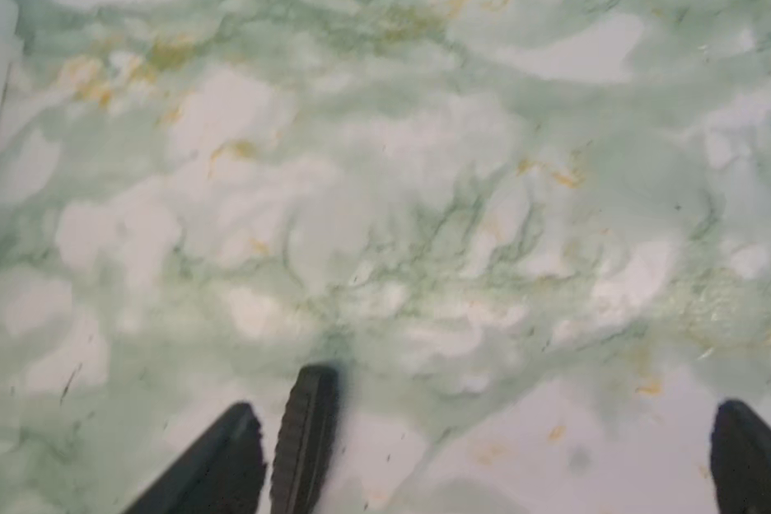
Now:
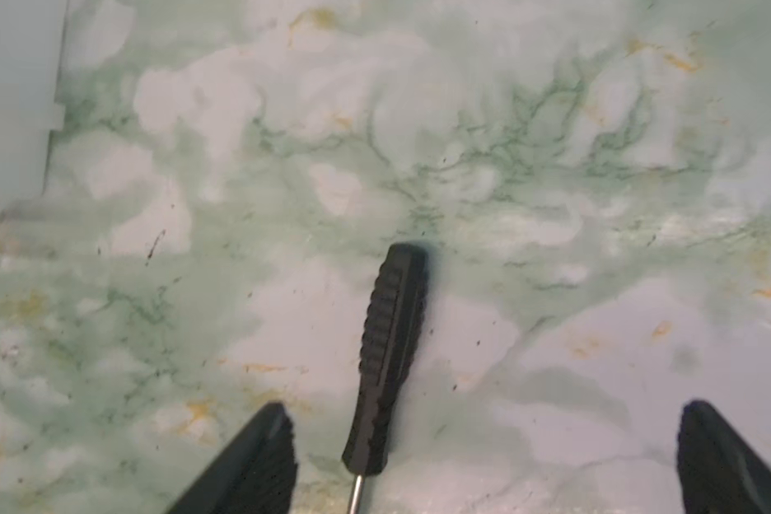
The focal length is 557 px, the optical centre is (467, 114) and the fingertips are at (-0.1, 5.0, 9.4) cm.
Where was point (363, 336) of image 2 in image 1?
[274, 462]
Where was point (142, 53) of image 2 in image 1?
[67, 187]
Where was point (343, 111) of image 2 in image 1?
[260, 236]
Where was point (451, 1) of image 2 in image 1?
[361, 129]
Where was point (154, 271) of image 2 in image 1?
[69, 407]
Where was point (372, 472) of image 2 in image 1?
out of view
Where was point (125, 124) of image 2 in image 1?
[46, 259]
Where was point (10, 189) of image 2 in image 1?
out of view
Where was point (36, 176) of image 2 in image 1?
out of view
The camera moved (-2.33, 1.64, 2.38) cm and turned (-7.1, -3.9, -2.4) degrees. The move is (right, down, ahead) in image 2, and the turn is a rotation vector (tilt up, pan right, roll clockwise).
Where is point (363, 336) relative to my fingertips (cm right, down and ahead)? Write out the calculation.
In image 1: (274, 462)
Lens distortion: small
With the camera's turn undone = (274, 462) rotated by (7.1, 3.9, 2.4) degrees = (315, 360)
Disparity in x = 315 − 363 = -48 px
Pixels from centre = 315 − 467 = -152 px
Depth = (focal length × move right − pixels from centre × move ahead) ÷ disparity = (557 × (-2.33) − (-152) × 2.38) ÷ (-48) = (-1297.81 − (-361.76)) ÷ (-48) = -936.05 ÷ (-48) = 19.5 cm
Right of the camera ≈ -3.7 cm
Down from the camera ≈ 7.3 cm
From the fingertips = (right, down, depth) − fingertips = (-3.7, 7.3, 19.5) − (-0.1, 5.0, 9.4) = (-3.6, 2.3, 10.1) cm
Between the fingers? no
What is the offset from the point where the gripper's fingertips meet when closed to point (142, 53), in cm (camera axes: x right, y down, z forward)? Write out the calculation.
In image 1: (67, 187)
Lens distortion: small, but non-square pixels can throw off triangulation
Estimated depth ≈ 23.6 cm
Right of the camera ≈ -13.9 cm
Down from the camera ≈ -2.5 cm
From the fingertips = (right, down, depth) − fingertips = (-13.9, -2.5, 23.6) − (-0.1, 5.0, 9.4) = (-13.8, -7.5, 14.2) cm
Between the fingers? no
